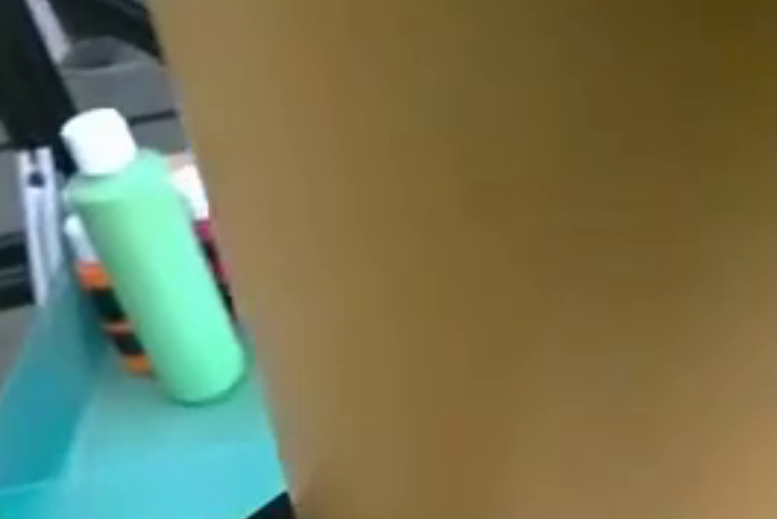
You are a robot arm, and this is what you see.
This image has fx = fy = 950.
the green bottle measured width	1.9 inches.
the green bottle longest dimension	6.5 inches.
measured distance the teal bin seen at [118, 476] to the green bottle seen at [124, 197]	5.4 inches.
